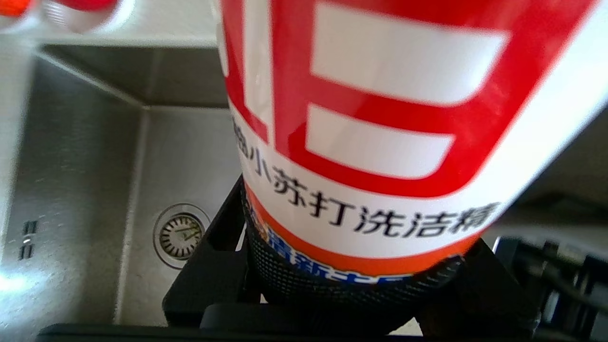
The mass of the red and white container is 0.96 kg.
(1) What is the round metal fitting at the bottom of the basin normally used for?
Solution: It lets water drain away while catching bits of debris.
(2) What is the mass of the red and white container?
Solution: The red and white container has a mass of 0.96 kg.
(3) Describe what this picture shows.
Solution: A black gripper holds a red and white container with Chinese writing on it, next to a metal sink with a round drain.
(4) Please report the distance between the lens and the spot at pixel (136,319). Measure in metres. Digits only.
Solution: 0.554
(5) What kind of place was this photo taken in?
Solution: At a sink, probably in a kitchen
